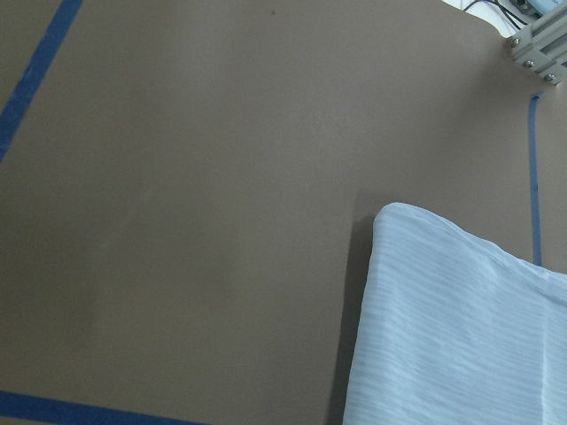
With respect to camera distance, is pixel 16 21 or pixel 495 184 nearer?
pixel 16 21

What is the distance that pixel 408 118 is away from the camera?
1.107 feet

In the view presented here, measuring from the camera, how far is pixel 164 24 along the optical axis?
26.8 cm

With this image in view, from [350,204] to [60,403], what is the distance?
7.98 inches

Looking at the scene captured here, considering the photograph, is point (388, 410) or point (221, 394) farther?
point (388, 410)

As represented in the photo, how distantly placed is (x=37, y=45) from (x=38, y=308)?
14.6 cm

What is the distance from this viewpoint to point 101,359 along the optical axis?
200mm

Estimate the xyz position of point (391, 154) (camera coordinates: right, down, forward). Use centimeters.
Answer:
(8.3, -4.7, 31.8)

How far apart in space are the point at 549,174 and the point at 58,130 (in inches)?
16.35

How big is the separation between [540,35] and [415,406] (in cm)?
36.1

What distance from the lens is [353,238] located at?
0.28 m

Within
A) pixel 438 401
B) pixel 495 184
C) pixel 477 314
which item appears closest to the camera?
pixel 438 401

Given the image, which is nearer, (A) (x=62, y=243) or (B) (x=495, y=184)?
(A) (x=62, y=243)

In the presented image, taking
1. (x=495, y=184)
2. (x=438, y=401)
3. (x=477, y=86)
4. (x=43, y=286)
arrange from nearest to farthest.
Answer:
(x=43, y=286)
(x=438, y=401)
(x=495, y=184)
(x=477, y=86)

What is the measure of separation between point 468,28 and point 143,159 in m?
0.35

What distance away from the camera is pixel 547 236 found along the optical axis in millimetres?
368

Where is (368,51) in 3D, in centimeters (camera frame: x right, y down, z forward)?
(7.0, -13.5, 34.0)

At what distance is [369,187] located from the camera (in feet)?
0.99

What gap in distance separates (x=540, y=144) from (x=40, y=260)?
0.43 m

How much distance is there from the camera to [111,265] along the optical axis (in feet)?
0.70

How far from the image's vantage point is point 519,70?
1.387 ft

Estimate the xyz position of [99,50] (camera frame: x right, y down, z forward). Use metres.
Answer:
(-0.110, -0.098, 0.245)

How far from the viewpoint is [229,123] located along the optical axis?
0.877 feet
